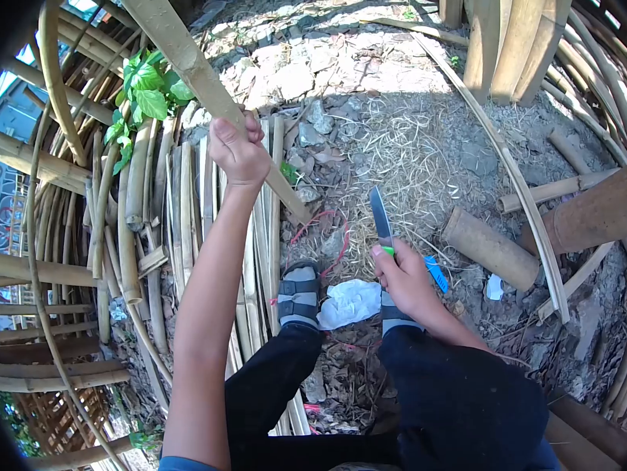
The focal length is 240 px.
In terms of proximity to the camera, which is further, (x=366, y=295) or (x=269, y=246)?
(x=269, y=246)

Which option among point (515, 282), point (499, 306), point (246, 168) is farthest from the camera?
point (499, 306)

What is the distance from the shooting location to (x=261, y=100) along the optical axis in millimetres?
770

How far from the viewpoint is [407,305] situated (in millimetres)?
284

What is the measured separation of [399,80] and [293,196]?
55.8 cm

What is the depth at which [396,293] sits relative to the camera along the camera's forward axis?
0.29 metres

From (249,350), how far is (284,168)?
1.653 feet

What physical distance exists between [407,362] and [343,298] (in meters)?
0.26

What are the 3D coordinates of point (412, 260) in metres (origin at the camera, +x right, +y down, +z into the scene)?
(0.132, 0.034, 0.300)

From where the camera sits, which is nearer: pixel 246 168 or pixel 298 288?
pixel 246 168

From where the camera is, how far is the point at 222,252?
11.15 inches

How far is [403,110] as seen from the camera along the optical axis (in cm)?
59.6

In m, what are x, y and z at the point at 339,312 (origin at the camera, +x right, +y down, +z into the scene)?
(0.061, 0.184, 0.553)

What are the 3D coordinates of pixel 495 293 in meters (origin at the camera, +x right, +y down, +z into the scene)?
(0.431, 0.137, 0.442)

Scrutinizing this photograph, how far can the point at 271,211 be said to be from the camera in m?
0.64

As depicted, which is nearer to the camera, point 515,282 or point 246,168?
point 246,168

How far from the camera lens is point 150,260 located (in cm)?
67.8

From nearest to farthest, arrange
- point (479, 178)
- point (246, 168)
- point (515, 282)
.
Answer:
point (246, 168) → point (515, 282) → point (479, 178)

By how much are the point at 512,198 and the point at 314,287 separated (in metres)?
0.50

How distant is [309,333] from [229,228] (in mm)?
312

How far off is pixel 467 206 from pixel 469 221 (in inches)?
3.82

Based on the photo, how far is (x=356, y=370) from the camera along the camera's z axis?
0.54m

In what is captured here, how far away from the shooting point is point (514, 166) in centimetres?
37.8
